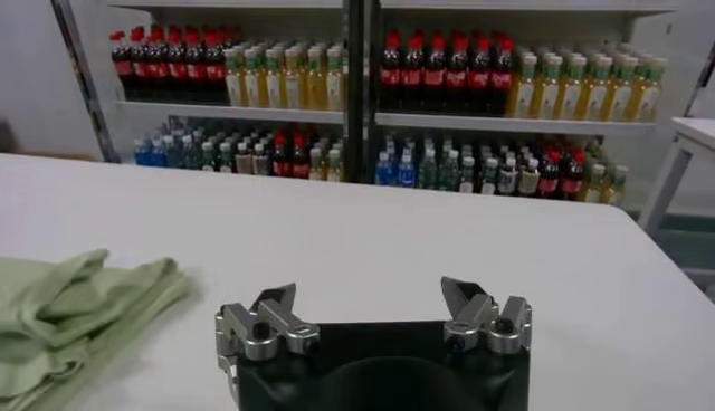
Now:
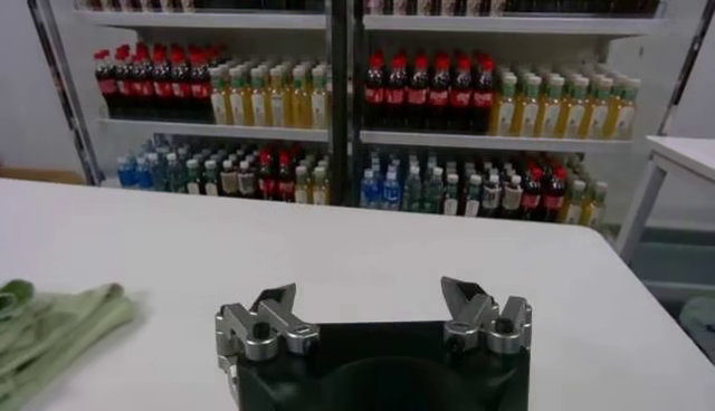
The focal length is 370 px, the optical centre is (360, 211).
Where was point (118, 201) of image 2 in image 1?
[141, 178]
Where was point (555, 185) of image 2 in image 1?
[574, 169]
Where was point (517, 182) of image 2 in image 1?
[535, 166]
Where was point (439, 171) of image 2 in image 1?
[455, 154]
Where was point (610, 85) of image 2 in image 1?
[635, 65]
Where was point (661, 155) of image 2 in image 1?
[687, 137]
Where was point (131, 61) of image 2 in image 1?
[146, 43]
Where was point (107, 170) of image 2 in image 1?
[124, 153]
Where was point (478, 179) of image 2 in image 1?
[495, 162]
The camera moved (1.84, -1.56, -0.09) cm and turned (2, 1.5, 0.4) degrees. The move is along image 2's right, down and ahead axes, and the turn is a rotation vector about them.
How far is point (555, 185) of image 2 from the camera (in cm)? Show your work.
In image 1: (574, 169)
Lens distortion: small
Without the rotation = (574, 169) rotated by (-2, -1.5, -0.4) degrees = (560, 181)
Shift in x = 560 - 555 = 5 px, too small to triangulate
Estimated depth ≈ 127.6 cm
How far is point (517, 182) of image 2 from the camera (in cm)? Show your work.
In image 1: (535, 166)
Lens distortion: small
Without the rotation = (535, 166) rotated by (-2, -1.5, -0.4) degrees = (522, 178)
Shift in x = 522 - 517 = 5 px, too small to triangulate
Estimated depth ≈ 129.3 cm
